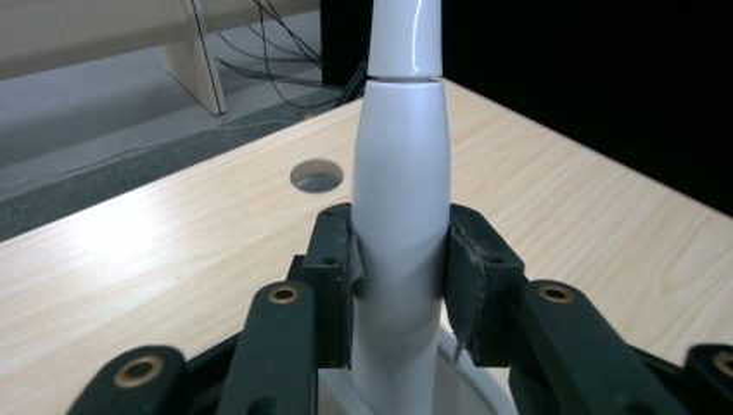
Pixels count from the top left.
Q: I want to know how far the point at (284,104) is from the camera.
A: approximately 168.8 cm
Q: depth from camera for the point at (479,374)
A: approximately 9.4 cm
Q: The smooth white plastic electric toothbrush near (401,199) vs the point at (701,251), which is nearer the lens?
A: the smooth white plastic electric toothbrush near (401,199)
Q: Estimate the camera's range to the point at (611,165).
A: approximately 37.3 cm
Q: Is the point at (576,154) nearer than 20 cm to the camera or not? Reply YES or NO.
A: NO
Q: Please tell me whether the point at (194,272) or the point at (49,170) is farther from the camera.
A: the point at (49,170)
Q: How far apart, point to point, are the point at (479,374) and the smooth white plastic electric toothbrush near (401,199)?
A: approximately 4.9 cm
